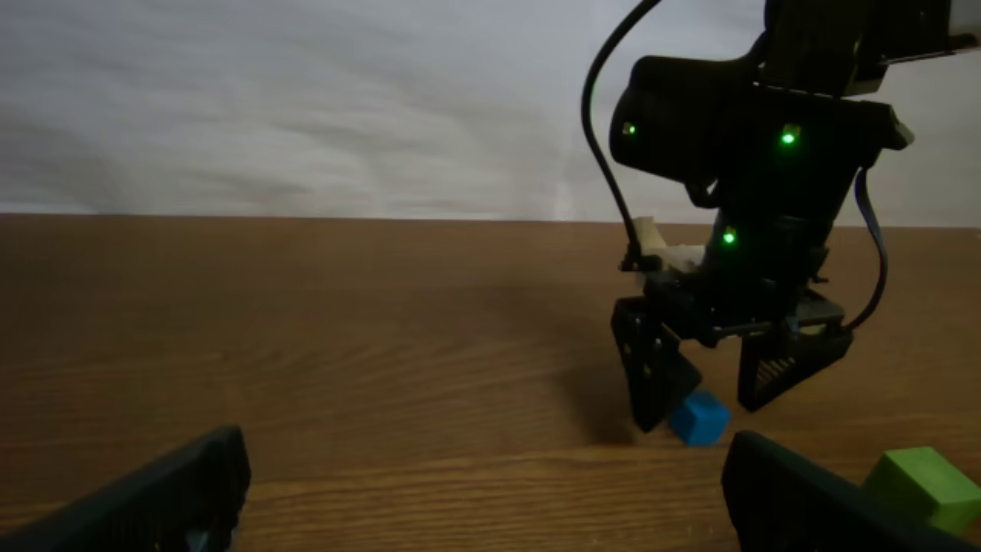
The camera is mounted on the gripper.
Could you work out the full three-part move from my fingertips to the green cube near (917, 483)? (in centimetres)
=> 18.6 centimeters to the right, 10.3 centimeters down, 9.5 centimeters forward.
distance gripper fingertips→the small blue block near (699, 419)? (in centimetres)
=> Roughly 29.2 centimeters.
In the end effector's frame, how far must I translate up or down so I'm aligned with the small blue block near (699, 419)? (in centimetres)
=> 16.4 centimeters down.
